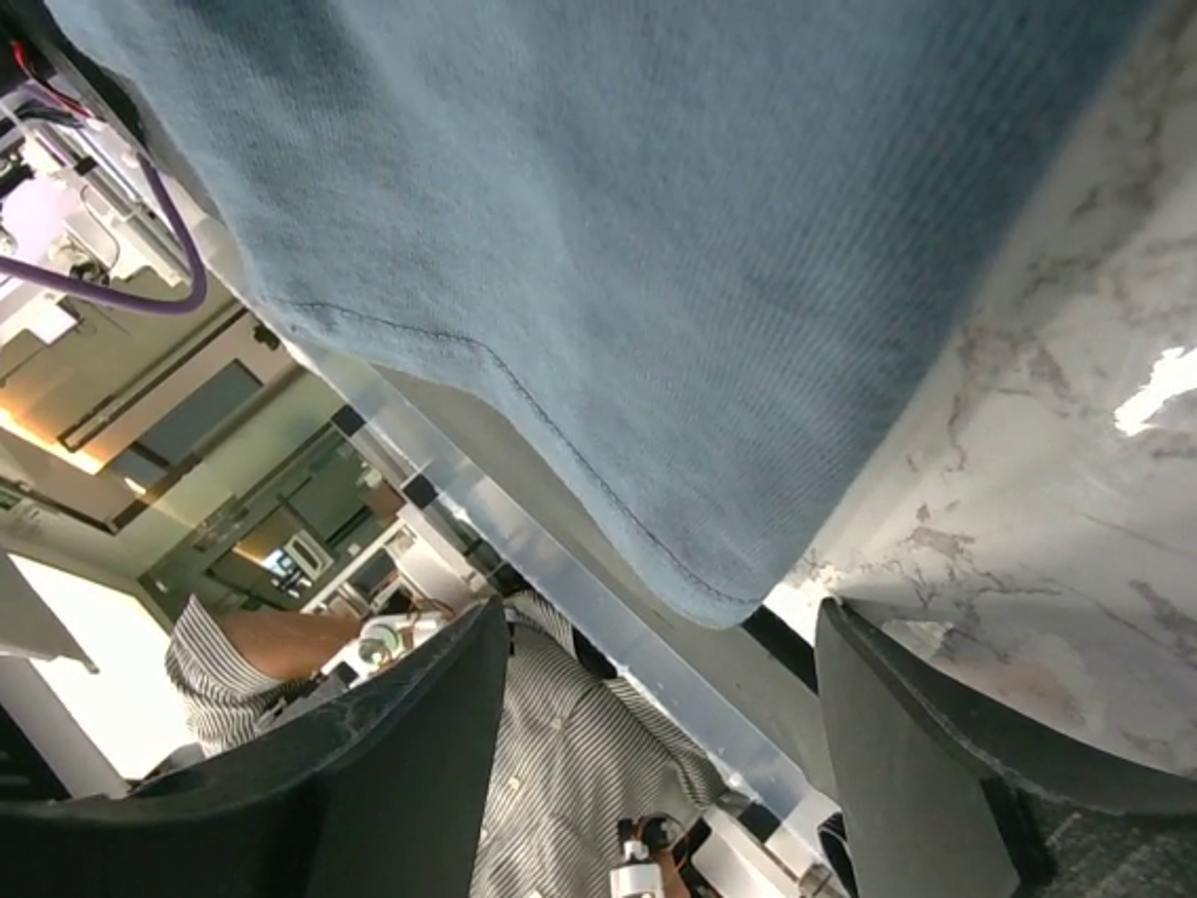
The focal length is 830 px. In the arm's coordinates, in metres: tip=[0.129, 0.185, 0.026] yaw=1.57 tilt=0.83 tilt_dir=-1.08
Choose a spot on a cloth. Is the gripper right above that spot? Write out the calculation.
Cloth: at (690, 232)
Spot straight below the gripper: (683, 598)
Offset right in the picture ≈ -0.007 m
Offset up in the picture ≈ 0.091 m
Picture right, in the arm's axes = (cos(yaw), sin(yaw)) = (cos(1.57), sin(1.57)) = (0.001, 1.000)
Picture up, in the arm's axes = (-sin(yaw), cos(yaw)) = (-1.000, 0.001)
Move = offset right × picture right + offset up × picture up = -0.007 × (0.001, 1.000) + 0.091 × (-1.000, 0.001) = (-0.091, -0.007) m
Target = tip + move = (0.129, 0.185) + (-0.091, -0.007) = (0.038, 0.178) m
Distance to move = √((-0.091)² + (-0.007)²) = 0.091 m
Lined up (within 0.02 m)? 0.091 ≥ 0.02, so no
